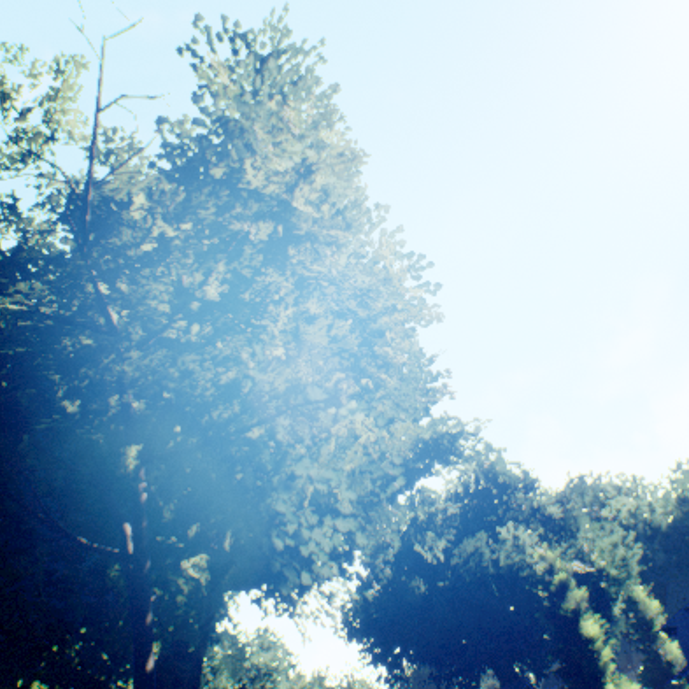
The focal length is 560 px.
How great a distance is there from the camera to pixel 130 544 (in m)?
15.5

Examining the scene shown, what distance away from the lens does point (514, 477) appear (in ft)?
211

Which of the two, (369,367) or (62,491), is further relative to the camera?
(62,491)

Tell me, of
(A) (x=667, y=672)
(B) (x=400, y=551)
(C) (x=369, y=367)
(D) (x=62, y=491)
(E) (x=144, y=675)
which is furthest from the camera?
(A) (x=667, y=672)

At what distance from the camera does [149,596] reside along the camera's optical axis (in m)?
13.7

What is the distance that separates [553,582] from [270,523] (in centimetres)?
3459

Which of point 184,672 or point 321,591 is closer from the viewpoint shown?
point 321,591

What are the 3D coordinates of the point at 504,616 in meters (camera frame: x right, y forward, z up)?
(14.58, 50.90, -23.97)

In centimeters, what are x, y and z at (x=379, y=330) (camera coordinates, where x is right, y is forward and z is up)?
(217, 3136, 88)

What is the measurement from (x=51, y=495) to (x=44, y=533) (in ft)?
11.1

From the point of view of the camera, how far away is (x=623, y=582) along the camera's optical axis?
5408 centimetres

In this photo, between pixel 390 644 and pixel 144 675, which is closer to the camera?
pixel 144 675

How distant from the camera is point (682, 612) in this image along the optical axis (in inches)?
1846

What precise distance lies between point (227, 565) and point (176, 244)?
14.5 meters

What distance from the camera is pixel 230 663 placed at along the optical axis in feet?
234

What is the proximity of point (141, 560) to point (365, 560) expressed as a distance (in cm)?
1516

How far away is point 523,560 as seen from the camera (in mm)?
53225

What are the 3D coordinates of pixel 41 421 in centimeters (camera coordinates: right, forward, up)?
(-713, 1459, -176)

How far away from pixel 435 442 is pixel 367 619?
73.7 ft

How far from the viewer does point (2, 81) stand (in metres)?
12.5

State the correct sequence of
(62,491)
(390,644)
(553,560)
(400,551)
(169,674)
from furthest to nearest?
(400,551) → (390,644) → (553,560) → (169,674) → (62,491)

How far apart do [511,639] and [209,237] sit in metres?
52.2

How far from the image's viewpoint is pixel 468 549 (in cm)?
5331
